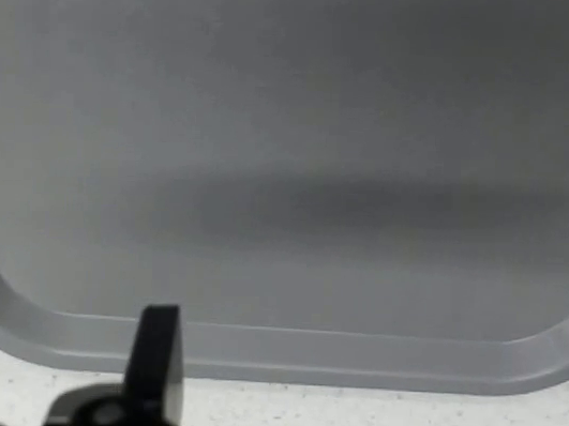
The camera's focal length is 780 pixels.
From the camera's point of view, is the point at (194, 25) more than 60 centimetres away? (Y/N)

N.

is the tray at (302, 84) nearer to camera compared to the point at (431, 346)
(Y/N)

Y.

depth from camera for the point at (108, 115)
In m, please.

0.295 metres.

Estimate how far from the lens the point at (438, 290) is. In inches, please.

13.9 inches.

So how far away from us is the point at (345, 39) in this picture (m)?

0.286 metres.

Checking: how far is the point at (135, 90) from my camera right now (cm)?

29.1 centimetres.

